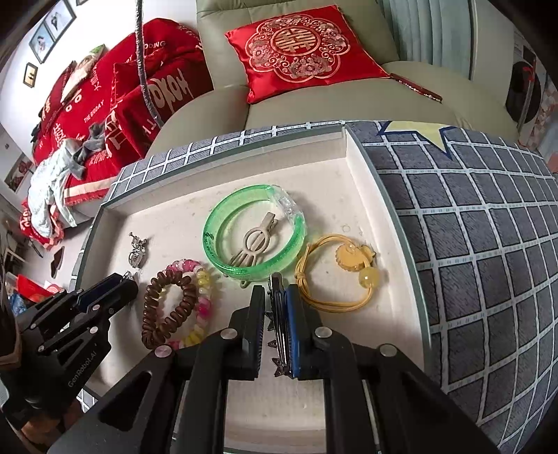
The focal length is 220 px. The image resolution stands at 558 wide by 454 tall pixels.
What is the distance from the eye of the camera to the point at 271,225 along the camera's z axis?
0.155 meters

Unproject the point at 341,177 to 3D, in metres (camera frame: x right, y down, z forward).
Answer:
(0.056, -0.050, 0.166)

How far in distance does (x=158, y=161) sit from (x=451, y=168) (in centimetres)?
36.7

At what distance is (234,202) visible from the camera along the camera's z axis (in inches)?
6.66

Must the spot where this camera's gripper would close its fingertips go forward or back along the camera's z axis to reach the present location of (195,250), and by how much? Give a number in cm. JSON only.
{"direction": "forward", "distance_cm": 3.9}

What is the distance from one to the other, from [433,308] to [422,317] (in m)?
0.040

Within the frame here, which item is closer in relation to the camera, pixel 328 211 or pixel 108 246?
pixel 328 211

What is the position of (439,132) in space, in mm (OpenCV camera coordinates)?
(190, -121, 167)

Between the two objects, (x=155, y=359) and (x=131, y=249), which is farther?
(x=131, y=249)

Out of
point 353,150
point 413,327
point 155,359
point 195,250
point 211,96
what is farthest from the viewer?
point 211,96

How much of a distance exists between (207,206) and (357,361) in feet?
0.561

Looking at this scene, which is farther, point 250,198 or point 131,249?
point 131,249

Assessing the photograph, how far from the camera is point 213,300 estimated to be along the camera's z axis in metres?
0.142

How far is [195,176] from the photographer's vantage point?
0.188 metres

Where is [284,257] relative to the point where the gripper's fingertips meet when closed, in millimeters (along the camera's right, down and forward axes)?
(6, -25, 3)

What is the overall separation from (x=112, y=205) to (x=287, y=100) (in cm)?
46.0

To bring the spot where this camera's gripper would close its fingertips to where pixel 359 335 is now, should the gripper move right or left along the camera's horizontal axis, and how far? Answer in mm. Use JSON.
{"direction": "right", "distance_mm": 49}

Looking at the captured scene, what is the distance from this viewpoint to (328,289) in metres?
0.127

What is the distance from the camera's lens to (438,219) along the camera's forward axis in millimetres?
129

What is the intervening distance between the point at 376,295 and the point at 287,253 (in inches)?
2.45

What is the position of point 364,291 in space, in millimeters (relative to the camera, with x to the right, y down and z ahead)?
(56, 32, 121)

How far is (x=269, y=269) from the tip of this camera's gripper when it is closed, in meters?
0.018

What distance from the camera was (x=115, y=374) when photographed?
129 mm

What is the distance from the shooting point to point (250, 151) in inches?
6.69

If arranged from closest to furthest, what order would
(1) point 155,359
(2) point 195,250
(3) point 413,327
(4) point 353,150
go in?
(1) point 155,359
(3) point 413,327
(4) point 353,150
(2) point 195,250

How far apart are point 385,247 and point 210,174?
159 millimetres

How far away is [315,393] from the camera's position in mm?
99
